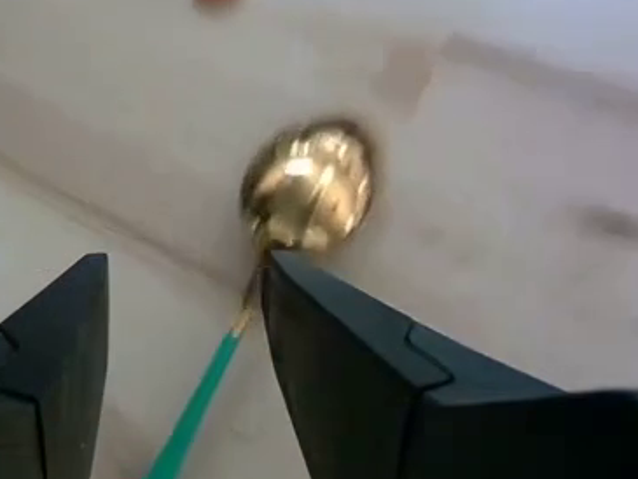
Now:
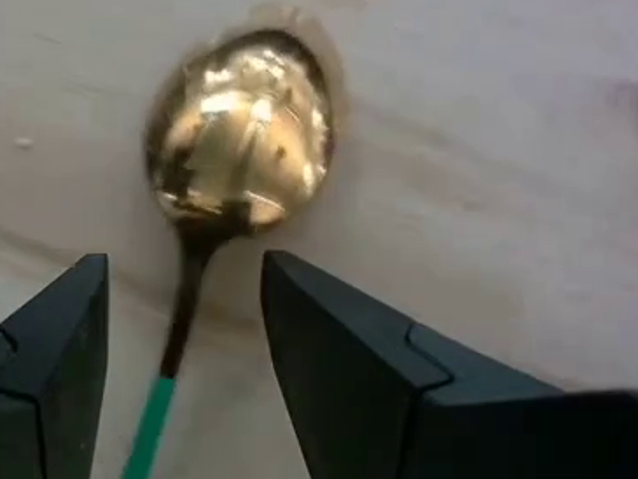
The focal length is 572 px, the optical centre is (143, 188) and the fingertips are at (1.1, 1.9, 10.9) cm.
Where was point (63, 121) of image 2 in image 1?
[187, 160]
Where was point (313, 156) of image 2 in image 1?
[355, 212]
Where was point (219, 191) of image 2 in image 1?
[290, 224]
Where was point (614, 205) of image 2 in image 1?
[555, 289]
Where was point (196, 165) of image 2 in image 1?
[276, 205]
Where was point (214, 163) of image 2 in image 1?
[289, 206]
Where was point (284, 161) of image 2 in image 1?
[336, 212]
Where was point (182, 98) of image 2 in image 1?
[273, 159]
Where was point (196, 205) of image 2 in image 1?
[272, 230]
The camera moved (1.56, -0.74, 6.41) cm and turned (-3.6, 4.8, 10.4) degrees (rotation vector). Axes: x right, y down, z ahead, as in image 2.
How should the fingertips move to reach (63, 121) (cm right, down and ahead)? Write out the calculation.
Same point in image 1: (187, 160)
Lens distortion: small
Corrected for the turn = (187, 160) rotated by (3.6, -4.8, -10.4) degrees = (130, 121)
Shift in x = 130 - 63 = 67 px
Pixels from centre = 130 - 143 = -13 px
Depth = (focal length * move right - pixels from centre * move ahead) / shift = (572 * 1.56 - (-13) * 6.41) / 67 = (892.32 - (-83.33)) / 67 = 975.65 / 67 = 14.6 cm
Right of the camera = (x - centre x) * depth / focal length = (63 - 143) * 14.6 / 572 = -2.0 cm
Down from the camera = (y - centre y) * depth / focal length = (121 - 188) * 14.6 / 572 = -1.7 cm
Offset = (right, down, depth) - fingertips = (-2.0, -1.7, 14.6) - (1.1, 1.9, 10.9) = (-3.1, -3.6, 3.7) cm
Would the fingertips close on that exact spot? no
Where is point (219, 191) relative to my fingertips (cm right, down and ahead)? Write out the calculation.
Same point in image 1: (290, 224)
Lens distortion: small
Corrected for the turn = (290, 224) rotated by (3.6, -4.8, -10.4) degrees = (241, 166)
Shift in y = 166 - 191 = -25 px
Pixels from centre = 166 - 188 = -22 px
Depth = (focal length * move down - pixels from centre * move ahead) / shift = (572 * (-0.74) - (-22) * 6.41) / (-25) = (-423.28 - (-141.02)) / (-25) = -282.26 / (-25) = 11.3 cm
Right of the camera = (x - centre x) * depth / focal length = (219 - 143) * 11.3 / 572 = 1.5 cm
Down from the camera = (y - centre y) * depth / focal length = (191 - 188) * 11.3 / 572 = 0.1 cm
Offset = (right, down, depth) - fingertips = (1.5, 0.1, 11.3) - (1.1, 1.9, 10.9) = (0.4, -1.8, 0.4) cm
Would the fingertips close on that exact spot? maybe
